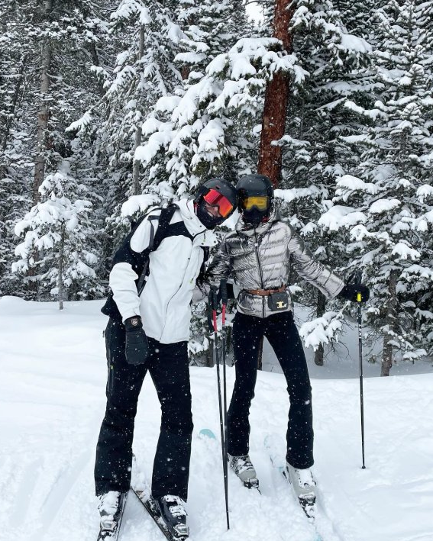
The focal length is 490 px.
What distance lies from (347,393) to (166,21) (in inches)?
477

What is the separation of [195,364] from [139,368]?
31.1 feet

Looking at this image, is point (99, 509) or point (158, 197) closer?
point (99, 509)

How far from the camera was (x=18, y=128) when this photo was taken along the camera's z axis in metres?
22.7

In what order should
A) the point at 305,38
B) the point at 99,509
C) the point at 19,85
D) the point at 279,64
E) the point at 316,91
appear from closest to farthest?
the point at 99,509
the point at 279,64
the point at 305,38
the point at 316,91
the point at 19,85

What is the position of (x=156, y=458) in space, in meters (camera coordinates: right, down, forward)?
(-0.44, 1.40, 3.72)

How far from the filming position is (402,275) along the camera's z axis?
9391 mm

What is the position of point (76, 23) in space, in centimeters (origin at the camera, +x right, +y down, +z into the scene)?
(-524, -929, 1806)

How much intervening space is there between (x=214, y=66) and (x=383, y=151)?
408 cm

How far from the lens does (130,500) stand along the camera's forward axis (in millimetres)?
3963

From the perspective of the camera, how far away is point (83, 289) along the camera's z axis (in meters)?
23.5

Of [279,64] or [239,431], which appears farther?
[279,64]

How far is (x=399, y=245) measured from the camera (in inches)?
343

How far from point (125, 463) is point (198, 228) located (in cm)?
184

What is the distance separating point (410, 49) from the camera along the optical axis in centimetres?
909

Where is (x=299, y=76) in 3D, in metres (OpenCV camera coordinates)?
(1.45, -3.39, 8.30)

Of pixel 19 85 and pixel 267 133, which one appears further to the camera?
pixel 19 85

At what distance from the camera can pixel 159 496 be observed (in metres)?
3.70

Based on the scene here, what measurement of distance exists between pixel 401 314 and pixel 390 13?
9.46m

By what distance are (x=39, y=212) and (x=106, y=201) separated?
10.7 m

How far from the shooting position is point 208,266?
4195 mm

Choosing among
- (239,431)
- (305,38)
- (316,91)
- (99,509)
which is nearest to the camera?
(99,509)

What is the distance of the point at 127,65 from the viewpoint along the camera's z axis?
1389cm
